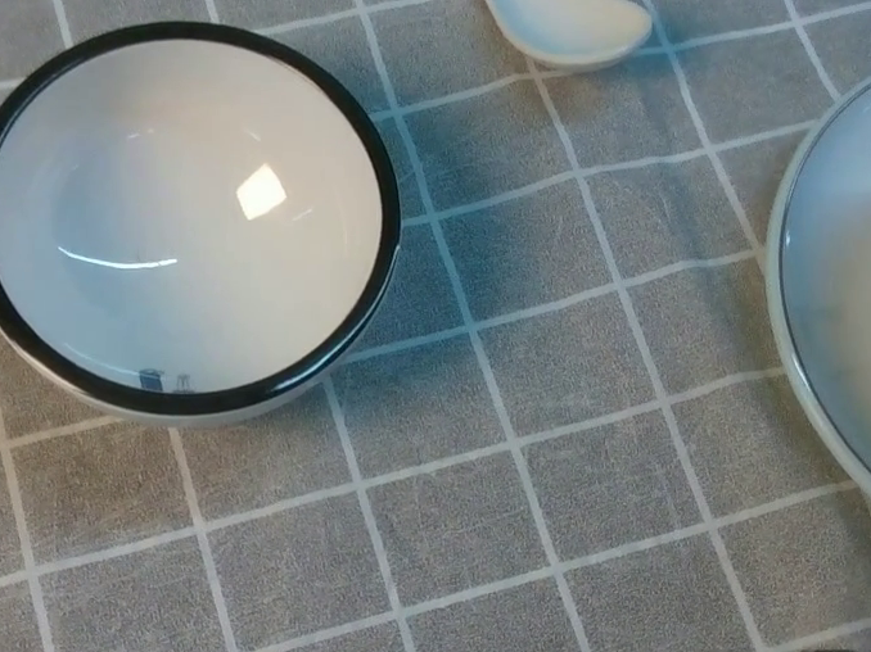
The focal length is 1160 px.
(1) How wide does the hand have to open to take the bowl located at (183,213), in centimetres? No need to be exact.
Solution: My estimate is 11 cm.
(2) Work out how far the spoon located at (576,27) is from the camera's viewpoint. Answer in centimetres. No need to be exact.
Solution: I'd estimate 37 cm.
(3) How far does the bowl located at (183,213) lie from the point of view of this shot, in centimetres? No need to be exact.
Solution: Maybe 33 cm.
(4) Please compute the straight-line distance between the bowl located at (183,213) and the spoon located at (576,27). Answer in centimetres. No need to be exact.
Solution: My estimate is 15 cm.
